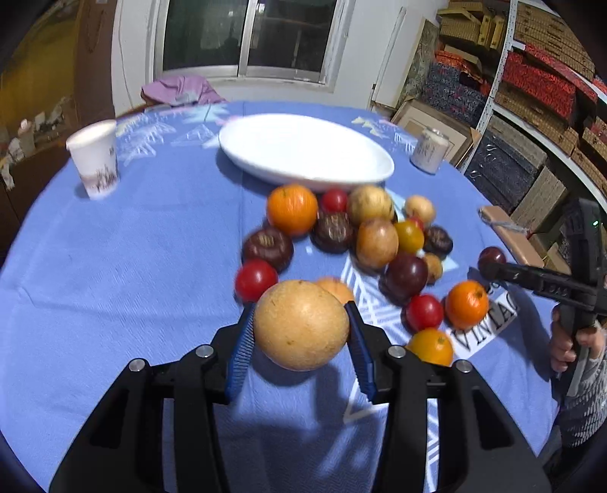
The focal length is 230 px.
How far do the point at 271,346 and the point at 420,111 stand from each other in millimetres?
1663

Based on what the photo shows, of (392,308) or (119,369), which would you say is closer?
(119,369)

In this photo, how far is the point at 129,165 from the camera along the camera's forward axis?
26.6cm

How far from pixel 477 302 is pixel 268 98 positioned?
1471mm

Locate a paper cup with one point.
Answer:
(95, 159)

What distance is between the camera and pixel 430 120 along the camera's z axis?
1130 millimetres

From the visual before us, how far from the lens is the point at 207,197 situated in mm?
239

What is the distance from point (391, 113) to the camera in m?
1.41

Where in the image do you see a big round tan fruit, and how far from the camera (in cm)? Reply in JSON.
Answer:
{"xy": [301, 334], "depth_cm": 9.0}

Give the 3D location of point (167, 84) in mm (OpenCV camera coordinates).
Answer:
(-624, -776, 755)

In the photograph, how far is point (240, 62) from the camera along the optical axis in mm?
1038

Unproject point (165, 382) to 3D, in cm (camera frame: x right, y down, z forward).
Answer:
(-4.6, 4.5, 6.0)

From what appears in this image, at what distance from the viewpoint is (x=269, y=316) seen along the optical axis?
95 mm

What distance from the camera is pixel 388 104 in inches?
53.32

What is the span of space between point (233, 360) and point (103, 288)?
0.15 m

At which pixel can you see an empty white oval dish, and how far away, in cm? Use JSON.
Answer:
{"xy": [303, 151], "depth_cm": 34.4}

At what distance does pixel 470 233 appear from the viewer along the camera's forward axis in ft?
0.96

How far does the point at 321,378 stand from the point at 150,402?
11.0 cm

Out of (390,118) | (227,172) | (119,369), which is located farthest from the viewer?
(390,118)

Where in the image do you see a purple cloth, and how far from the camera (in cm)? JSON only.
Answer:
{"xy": [182, 88], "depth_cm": 78.4}

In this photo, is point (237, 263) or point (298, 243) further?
point (298, 243)
